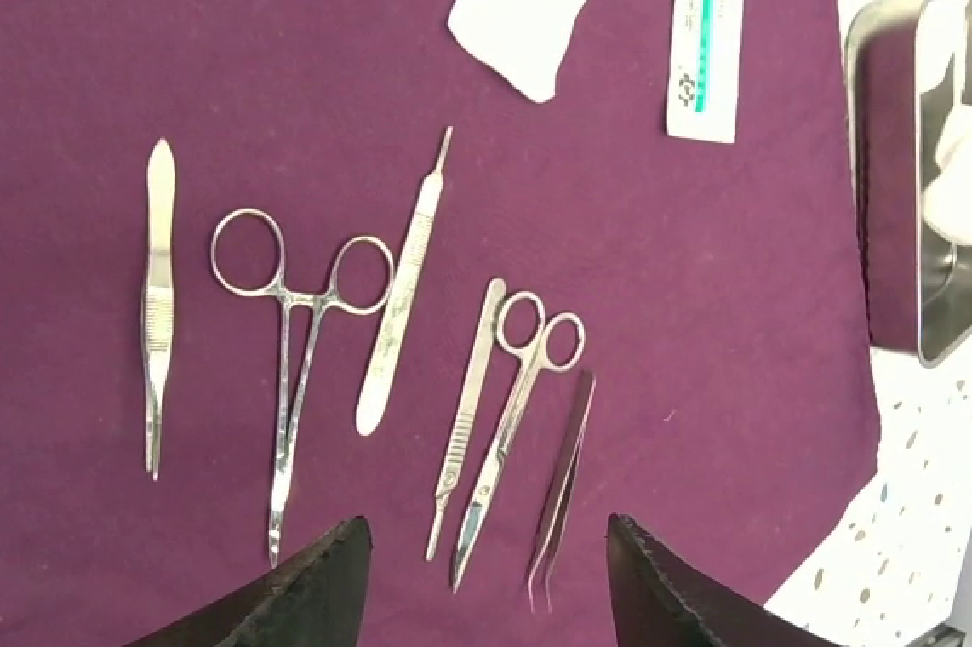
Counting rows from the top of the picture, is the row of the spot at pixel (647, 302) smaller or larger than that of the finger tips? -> Smaller.
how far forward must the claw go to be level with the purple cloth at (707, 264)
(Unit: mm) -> 213 mm.
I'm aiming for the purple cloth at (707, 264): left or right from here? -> Right.
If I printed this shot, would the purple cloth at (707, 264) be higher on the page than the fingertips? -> Yes.
